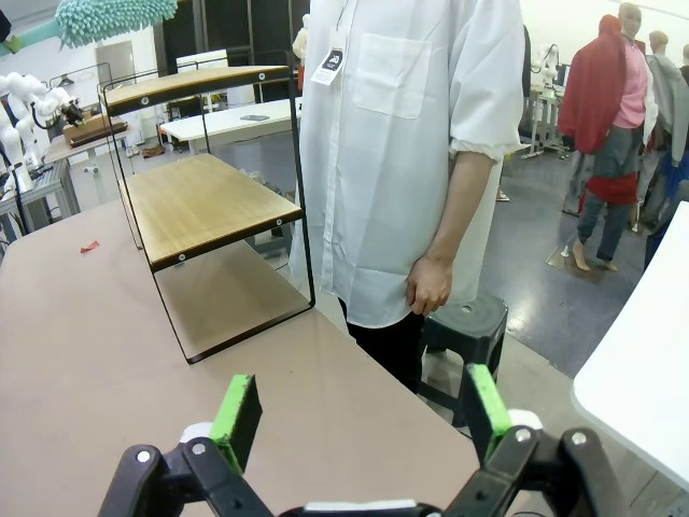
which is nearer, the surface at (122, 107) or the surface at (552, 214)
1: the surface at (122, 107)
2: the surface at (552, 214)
1

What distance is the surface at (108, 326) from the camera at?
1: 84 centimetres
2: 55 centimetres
2

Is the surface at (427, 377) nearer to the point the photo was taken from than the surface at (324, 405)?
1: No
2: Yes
1

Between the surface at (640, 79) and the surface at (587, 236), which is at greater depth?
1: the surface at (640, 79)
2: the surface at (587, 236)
2

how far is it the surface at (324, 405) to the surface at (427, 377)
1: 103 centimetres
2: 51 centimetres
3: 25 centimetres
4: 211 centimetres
1

